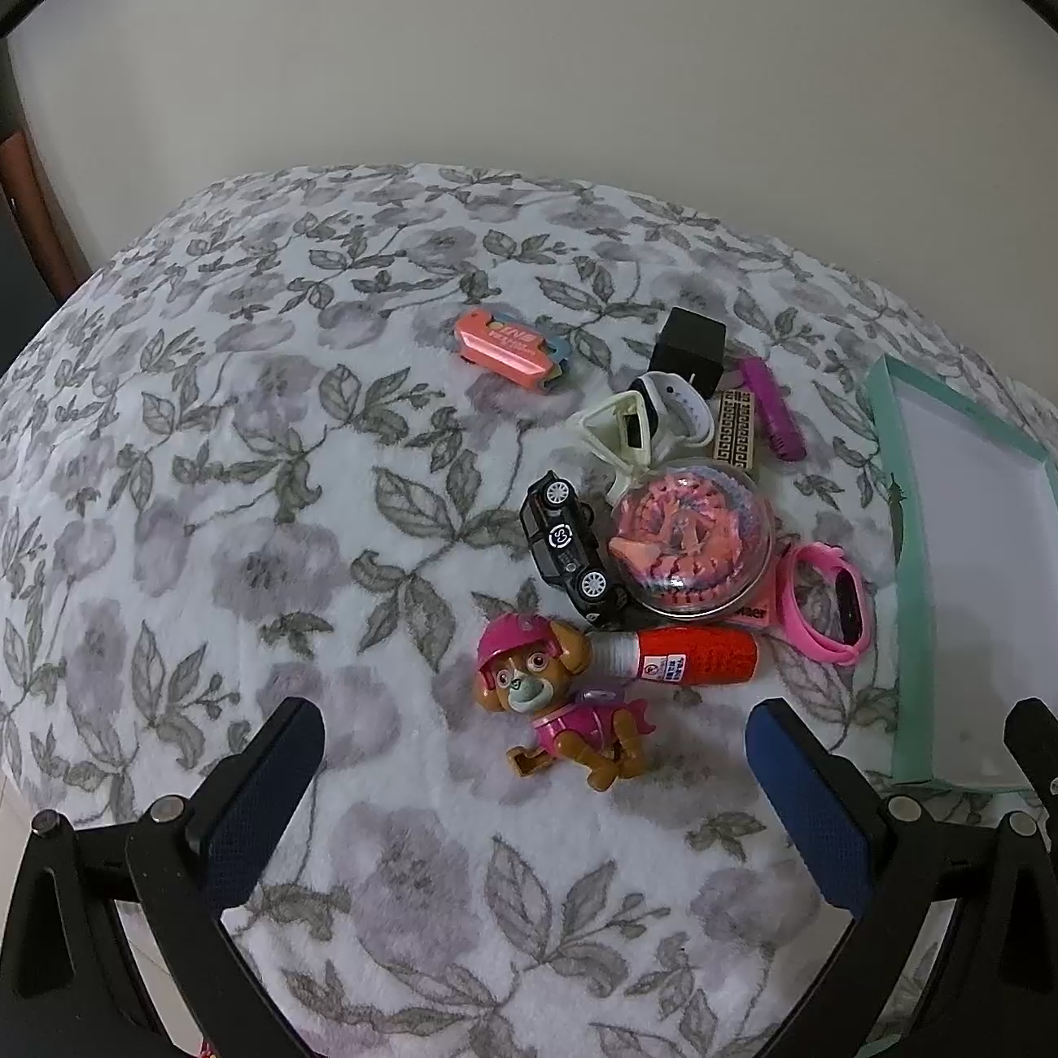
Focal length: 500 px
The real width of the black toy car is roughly 1 inch.
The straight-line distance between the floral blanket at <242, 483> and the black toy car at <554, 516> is 7 inches.
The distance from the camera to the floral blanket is 10 inches.
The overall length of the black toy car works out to 3 inches.
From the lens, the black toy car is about 8 inches away.
